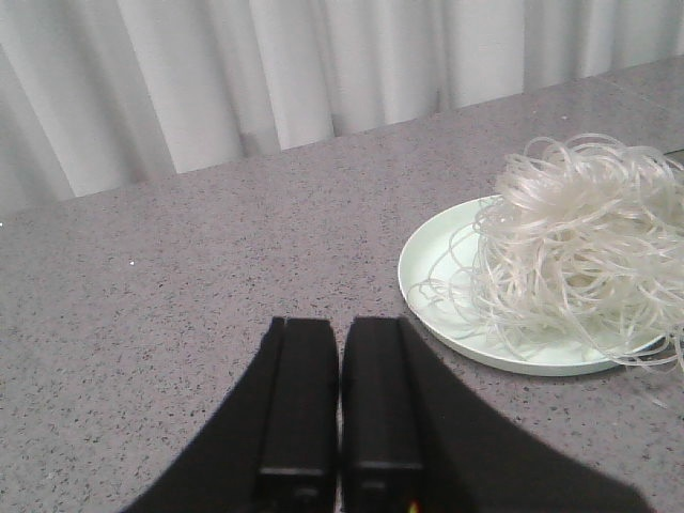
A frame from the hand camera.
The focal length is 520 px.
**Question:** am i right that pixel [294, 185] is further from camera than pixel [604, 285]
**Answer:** yes

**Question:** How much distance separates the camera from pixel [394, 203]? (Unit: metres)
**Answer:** 0.498

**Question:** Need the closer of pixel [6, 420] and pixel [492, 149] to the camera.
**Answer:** pixel [6, 420]

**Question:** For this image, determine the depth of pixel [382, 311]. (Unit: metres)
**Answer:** 0.378

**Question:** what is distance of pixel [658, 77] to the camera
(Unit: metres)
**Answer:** 0.640

